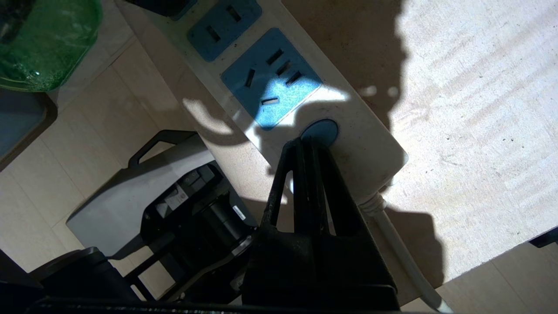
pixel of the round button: (320, 130)
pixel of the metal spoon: not in this picture
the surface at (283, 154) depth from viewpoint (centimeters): 12.3
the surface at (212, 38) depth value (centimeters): 13.8
